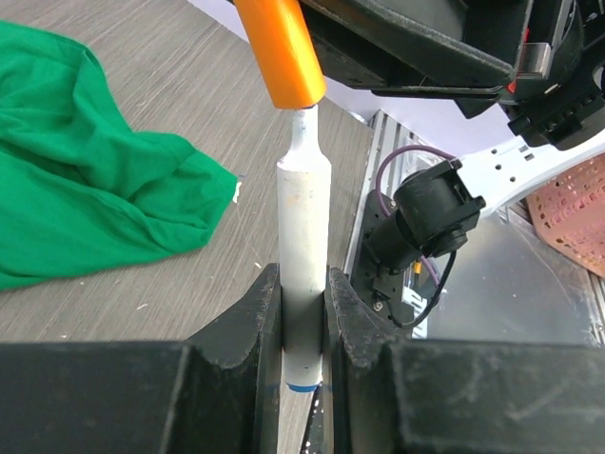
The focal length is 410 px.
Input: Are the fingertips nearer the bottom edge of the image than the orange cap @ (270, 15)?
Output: Yes.
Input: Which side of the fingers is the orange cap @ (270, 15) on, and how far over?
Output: Left 0.4 cm.
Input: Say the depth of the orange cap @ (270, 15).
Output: 7.9 cm.
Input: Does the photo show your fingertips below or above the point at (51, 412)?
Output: Above.
